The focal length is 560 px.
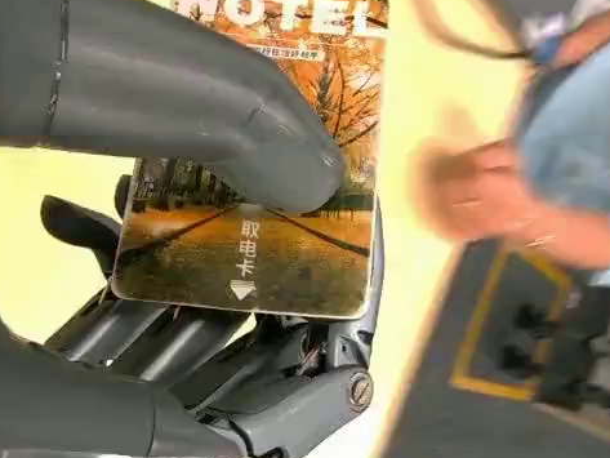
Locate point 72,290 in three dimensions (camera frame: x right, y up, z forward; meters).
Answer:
(-0.119, -0.032, 0.289)

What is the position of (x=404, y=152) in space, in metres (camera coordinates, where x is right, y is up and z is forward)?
(0.076, 0.058, 0.427)

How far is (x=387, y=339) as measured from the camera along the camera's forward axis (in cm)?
45.3

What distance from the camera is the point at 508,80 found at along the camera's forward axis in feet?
1.637

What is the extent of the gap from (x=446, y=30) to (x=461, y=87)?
47 mm

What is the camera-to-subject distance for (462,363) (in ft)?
6.392

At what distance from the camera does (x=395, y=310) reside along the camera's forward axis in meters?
0.454

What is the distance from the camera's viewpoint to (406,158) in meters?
0.431

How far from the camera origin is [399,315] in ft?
1.503

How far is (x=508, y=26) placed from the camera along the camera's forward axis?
473 mm

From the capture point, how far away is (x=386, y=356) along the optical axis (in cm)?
45.5

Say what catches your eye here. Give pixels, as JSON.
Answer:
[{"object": "hotel key card", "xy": [301, 257]}]
